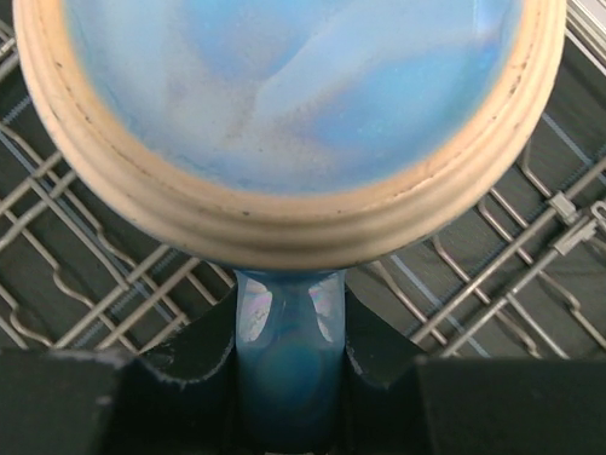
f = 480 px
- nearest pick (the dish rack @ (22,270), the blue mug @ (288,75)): The blue mug
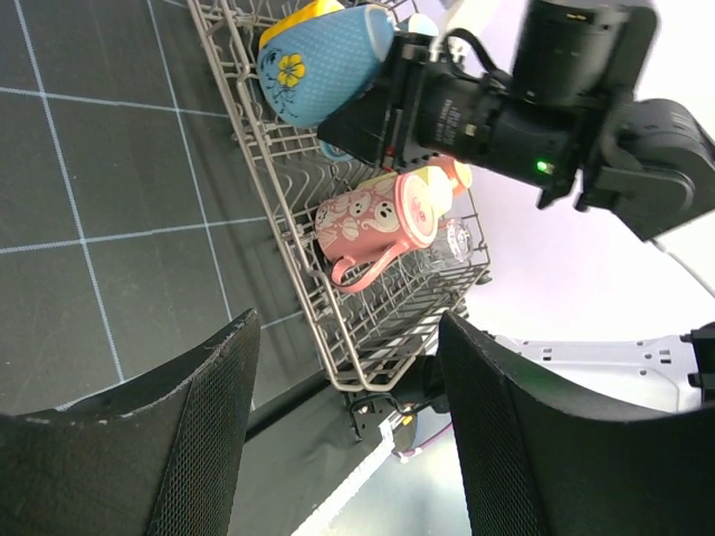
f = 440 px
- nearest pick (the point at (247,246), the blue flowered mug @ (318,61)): The blue flowered mug @ (318,61)
